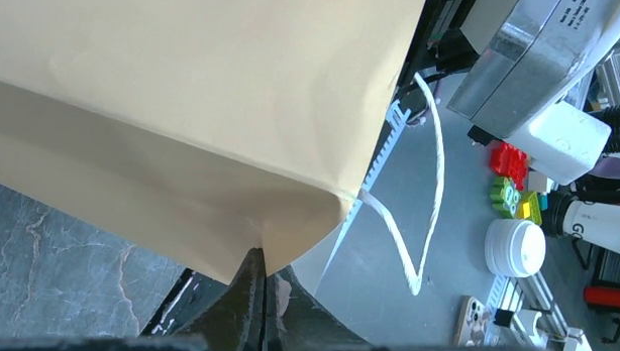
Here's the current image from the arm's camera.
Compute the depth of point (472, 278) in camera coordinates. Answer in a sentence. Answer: Seen from the camera, point (472, 278) lies at a depth of 682 mm.
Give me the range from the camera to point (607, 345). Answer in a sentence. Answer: Relative to the camera, point (607, 345) sits at a depth of 3684 mm.
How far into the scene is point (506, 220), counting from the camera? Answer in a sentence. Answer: The range from the camera to point (506, 220) is 723 mm.
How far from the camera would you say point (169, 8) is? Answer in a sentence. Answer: Point (169, 8) is at a depth of 106 mm.
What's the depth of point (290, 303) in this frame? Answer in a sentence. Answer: From the viewpoint of this photo, point (290, 303) is 93 mm away.
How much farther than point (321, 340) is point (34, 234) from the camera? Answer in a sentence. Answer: Compared with point (321, 340), point (34, 234) is farther from the lens by 197 mm.
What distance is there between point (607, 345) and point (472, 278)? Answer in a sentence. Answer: Measured point to point, point (607, 345) and point (472, 278) are 3906 mm apart.
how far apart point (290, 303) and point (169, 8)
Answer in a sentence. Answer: Measured point to point, point (290, 303) and point (169, 8) are 76 mm apart.
